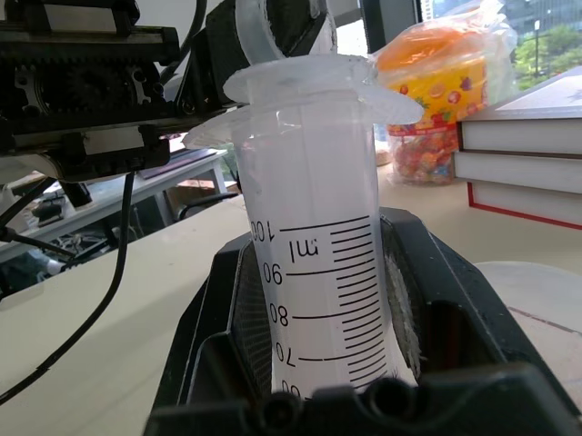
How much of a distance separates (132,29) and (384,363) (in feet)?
0.389

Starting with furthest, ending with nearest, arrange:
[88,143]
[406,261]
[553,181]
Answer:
[553,181]
[88,143]
[406,261]

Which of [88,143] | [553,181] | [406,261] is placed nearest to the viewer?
[406,261]

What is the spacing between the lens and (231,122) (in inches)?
3.12

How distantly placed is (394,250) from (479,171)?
0.350 meters

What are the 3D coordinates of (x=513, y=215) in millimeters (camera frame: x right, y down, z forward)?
(225, -2, 352)

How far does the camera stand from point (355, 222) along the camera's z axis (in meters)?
0.078

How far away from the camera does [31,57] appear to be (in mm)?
96

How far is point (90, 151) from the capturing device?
11.3 centimetres

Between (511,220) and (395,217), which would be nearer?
(395,217)

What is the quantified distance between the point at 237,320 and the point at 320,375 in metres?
0.031

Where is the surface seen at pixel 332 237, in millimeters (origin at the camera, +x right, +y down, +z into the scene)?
(10, 4, 77)

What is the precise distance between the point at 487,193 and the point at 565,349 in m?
0.216

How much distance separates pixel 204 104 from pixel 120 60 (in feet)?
0.100

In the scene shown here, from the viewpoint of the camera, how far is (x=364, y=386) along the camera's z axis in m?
0.085

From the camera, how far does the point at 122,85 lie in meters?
0.110

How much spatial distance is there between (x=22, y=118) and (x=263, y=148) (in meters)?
0.074

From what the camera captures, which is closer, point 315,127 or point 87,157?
point 315,127

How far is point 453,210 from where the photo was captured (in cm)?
38.9

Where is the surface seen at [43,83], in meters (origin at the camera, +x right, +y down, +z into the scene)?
(-0.069, -0.038, 0.100)

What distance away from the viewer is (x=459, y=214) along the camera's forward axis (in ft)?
1.231

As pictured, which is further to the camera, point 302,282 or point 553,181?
point 553,181

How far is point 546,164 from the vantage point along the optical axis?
31.8cm
